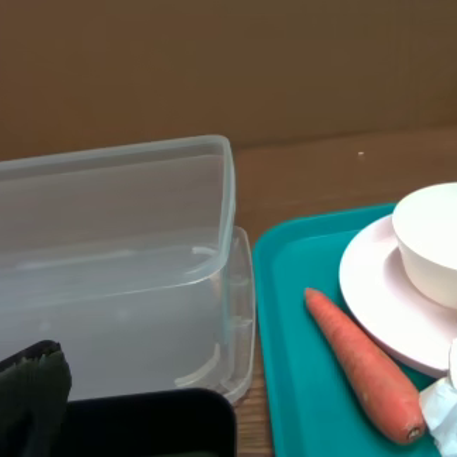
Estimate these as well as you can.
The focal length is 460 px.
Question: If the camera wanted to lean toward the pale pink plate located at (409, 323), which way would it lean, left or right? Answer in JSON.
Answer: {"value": "right"}

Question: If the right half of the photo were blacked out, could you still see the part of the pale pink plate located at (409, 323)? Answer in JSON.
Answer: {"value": "no"}

